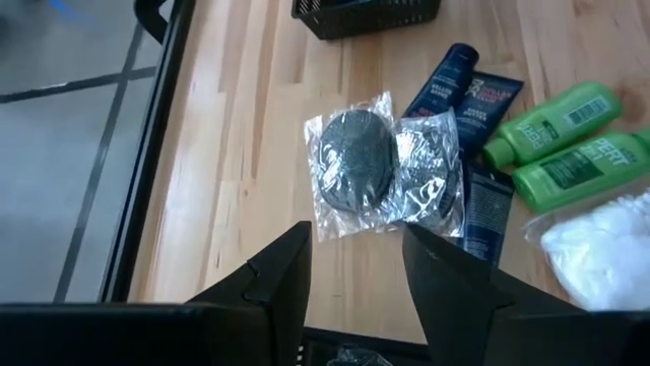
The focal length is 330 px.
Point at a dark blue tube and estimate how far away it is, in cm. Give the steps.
Pixel: (493, 90)
Endpoints: (463, 101), (498, 123)
Size in the image = sqrt((498 - 463)^2 + (123 - 101)^2) = 41 px
True size: about 3.5 cm
Depth = focal length * true size / size in the image = 330 * 3.5 / 41 = 28.2 cm
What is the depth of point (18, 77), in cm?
228.2
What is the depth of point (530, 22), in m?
0.312
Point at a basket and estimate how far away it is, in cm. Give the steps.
Pixel: (360, 16)
Endpoints: (301, 19), (432, 19)
Size in the image = 432 - 301 = 131 px
True size: about 13.8 cm
Depth = focal length * true size / size in the image = 330 * 13.8 / 131 = 34.8 cm
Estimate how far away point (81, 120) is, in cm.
191.9
